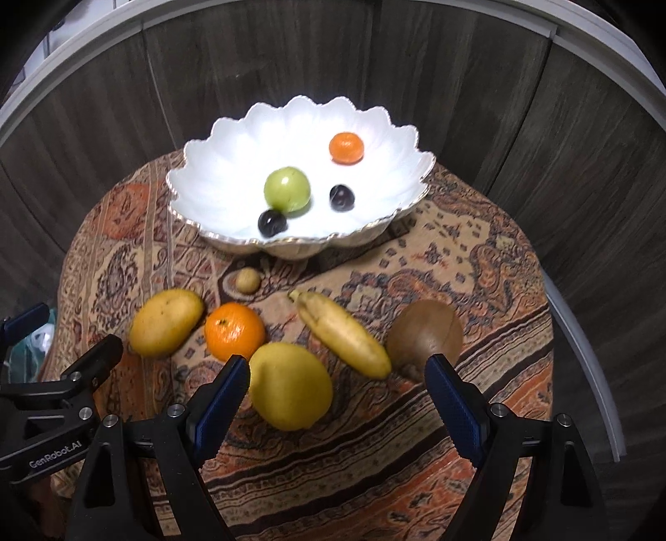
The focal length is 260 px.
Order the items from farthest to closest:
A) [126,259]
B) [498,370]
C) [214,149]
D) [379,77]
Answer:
1. [379,77]
2. [214,149]
3. [126,259]
4. [498,370]

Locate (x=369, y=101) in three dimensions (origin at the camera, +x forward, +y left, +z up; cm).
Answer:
(49.0, -7.7, 43.6)

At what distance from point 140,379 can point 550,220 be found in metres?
0.524

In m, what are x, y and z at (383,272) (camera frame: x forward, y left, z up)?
(0.239, -0.043, 0.013)

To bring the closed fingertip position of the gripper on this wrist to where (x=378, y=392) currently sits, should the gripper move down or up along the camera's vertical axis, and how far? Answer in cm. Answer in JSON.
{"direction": "down", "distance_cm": 4.5}

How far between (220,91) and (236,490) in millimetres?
584

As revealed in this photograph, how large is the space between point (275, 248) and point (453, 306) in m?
0.167

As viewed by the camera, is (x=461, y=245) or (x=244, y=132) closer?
(x=461, y=245)

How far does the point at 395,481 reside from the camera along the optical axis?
147 millimetres

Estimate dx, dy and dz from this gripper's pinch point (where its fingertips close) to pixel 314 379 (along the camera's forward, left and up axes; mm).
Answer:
(18, 15, -20)

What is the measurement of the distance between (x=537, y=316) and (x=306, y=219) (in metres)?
0.273

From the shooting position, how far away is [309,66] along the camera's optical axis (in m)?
0.384

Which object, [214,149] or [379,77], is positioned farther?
[379,77]

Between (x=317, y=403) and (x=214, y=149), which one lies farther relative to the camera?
(x=214, y=149)

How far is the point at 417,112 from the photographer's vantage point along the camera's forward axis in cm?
38.7

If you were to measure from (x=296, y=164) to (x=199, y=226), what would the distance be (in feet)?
0.583

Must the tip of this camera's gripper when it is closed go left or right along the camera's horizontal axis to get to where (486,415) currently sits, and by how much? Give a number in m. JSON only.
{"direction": "right", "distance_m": 0.048}

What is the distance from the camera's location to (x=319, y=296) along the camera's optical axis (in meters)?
0.200

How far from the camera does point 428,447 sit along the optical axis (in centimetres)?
15.9

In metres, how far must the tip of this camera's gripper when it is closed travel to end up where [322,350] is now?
0.073

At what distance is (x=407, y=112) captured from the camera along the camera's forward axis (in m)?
0.409

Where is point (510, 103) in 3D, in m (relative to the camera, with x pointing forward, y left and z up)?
(0.222, -0.238, 0.251)

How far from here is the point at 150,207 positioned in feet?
0.911

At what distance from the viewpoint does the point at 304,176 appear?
23.6 cm

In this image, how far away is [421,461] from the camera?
0.154m

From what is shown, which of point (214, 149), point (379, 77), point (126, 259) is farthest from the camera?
point (379, 77)

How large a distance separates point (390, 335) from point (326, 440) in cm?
9.1
